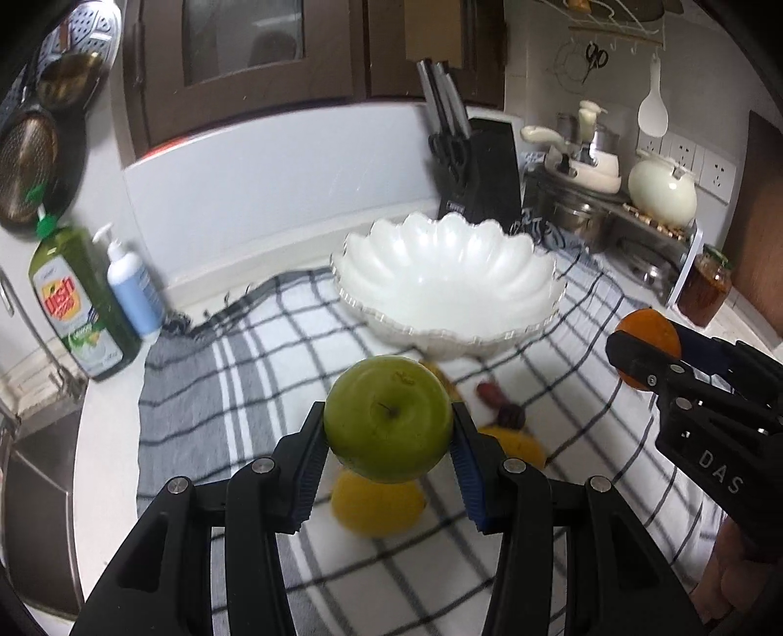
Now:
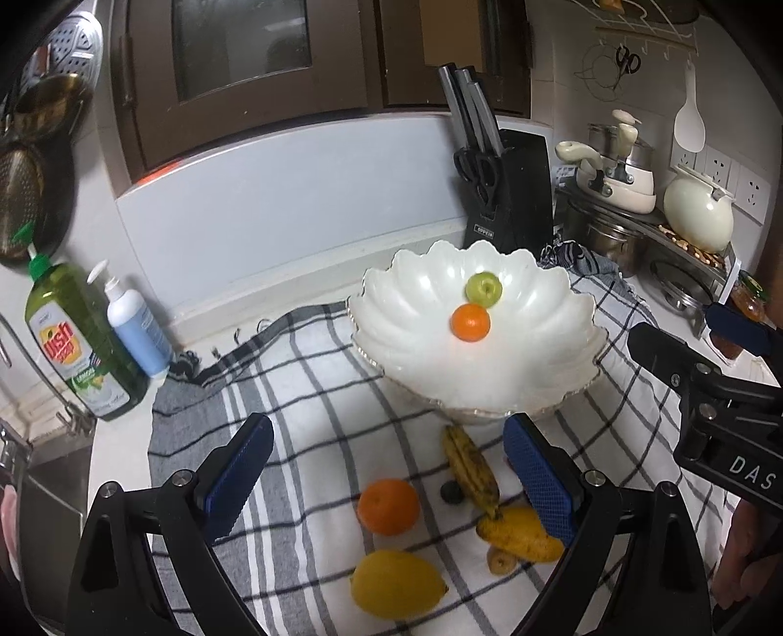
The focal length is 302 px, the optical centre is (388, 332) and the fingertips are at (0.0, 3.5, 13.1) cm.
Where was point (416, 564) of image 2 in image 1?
[393, 487]
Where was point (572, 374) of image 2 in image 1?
[535, 318]
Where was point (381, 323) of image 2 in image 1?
[361, 281]
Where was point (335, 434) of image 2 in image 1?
[317, 373]
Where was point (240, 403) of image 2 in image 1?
[229, 353]
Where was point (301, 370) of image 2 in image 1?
[286, 323]
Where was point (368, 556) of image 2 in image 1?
[346, 477]
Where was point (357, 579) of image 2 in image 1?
[335, 496]
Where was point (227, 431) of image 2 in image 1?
[217, 377]
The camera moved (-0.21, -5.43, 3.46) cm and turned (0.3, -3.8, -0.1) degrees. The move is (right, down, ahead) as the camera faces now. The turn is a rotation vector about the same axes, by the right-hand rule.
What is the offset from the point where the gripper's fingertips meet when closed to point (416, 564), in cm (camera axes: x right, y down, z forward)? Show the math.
In image 1: (393, 487)
Lens distortion: too large to triangulate
Depth ≈ 15.1 cm
Right of the camera ≈ 1.8 cm
Down from the camera ≈ 14.9 cm
From the fingertips = (right, down, depth) − fingertips = (1.8, 14.9, 15.1) − (0.0, 3.5, 13.1) = (1.8, 11.4, 2.0) cm
Between the fingers? no
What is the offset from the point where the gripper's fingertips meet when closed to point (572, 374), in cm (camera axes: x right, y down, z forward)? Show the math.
In image 1: (535, 318)
Lens distortion: too large to triangulate
Depth ≈ 25.9 cm
Right of the camera ≈ 18.5 cm
Down from the camera ≈ 4.1 cm
From the fingertips = (right, down, depth) − fingertips = (18.5, 4.1, 25.9) − (0.0, 3.5, 13.1) = (18.5, 0.6, 12.8) cm
Between the fingers? no
